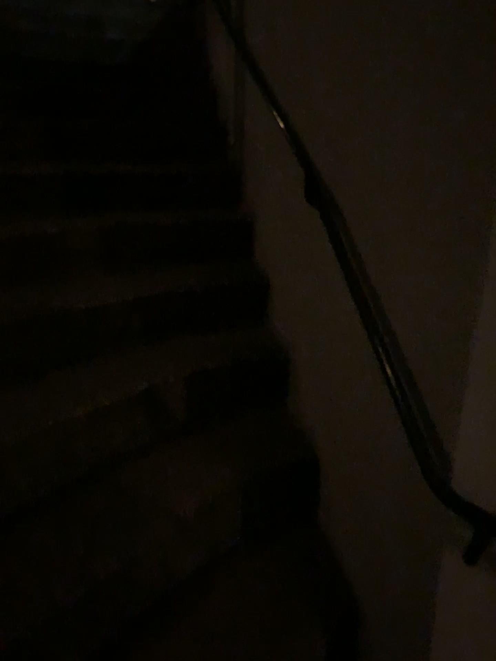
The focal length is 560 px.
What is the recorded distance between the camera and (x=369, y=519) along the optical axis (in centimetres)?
123

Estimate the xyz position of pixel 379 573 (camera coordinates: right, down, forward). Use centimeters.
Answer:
(28, 53, 118)

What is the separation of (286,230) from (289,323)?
0.30 m

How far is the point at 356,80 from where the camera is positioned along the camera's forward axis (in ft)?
3.89

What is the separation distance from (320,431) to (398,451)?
1.49 feet

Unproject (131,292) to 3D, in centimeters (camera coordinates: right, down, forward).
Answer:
(-39, -11, 188)

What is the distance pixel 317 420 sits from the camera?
1537 mm

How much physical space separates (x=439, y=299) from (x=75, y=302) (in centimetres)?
119

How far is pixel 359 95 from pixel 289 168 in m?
0.64

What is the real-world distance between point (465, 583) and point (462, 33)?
856mm

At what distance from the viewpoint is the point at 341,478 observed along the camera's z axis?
1.41 meters

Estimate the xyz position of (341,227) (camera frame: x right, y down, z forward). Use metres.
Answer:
(0.22, -0.22, 1.30)

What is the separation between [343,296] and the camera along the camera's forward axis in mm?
1375

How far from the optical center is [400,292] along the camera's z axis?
1032 millimetres

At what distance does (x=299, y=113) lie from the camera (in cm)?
160

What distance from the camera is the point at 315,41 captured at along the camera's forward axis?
1437mm

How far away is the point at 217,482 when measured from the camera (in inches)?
56.9
